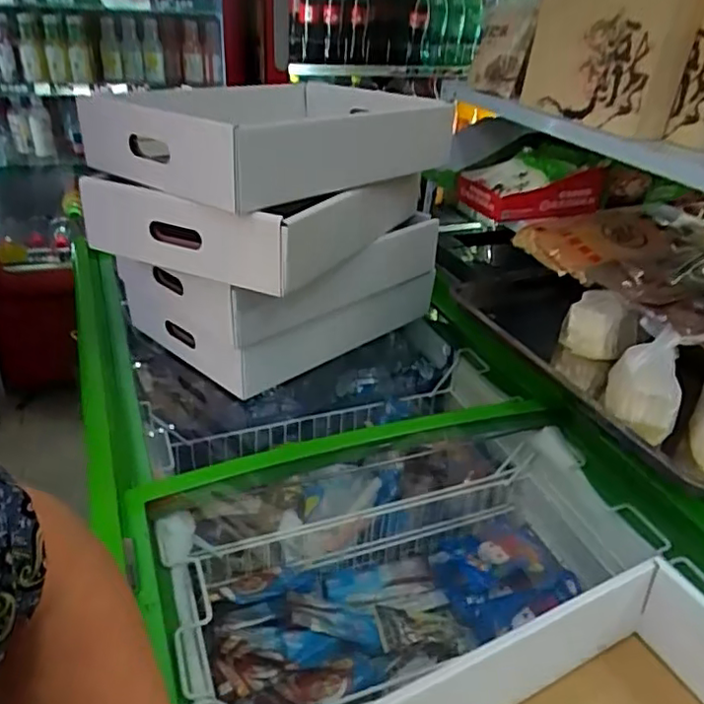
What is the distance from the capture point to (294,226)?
0.806 meters

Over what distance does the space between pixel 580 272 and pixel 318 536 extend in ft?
2.091

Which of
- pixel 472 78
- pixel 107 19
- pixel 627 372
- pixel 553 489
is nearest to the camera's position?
pixel 627 372

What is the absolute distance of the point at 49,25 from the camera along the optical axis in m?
1.740

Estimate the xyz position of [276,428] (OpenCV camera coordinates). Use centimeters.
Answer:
(-14.6, 14.8, 120.2)

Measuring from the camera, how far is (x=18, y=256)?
6.652 feet

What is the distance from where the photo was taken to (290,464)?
0.859 metres

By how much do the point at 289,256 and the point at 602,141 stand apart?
71.5 centimetres

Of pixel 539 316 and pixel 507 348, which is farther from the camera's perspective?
pixel 539 316

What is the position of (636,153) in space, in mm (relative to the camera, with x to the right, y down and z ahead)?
(530, -370, 1155)

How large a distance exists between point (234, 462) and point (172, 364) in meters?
0.439

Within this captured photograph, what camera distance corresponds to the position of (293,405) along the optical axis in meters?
1.268

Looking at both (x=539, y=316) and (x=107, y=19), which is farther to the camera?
(x=107, y=19)

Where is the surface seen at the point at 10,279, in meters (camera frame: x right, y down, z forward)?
(-1.051, -0.223, 1.906)

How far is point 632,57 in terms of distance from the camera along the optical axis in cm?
107.3

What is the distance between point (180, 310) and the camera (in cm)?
100.4

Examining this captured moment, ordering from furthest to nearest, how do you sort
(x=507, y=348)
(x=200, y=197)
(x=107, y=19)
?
(x=107, y=19) → (x=507, y=348) → (x=200, y=197)

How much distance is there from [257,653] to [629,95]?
3.501 ft

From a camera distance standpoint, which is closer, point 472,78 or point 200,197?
point 200,197

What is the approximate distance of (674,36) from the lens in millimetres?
1029

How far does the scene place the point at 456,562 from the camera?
1037mm

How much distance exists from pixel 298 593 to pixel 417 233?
660mm

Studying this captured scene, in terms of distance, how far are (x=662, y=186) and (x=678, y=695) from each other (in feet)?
3.958
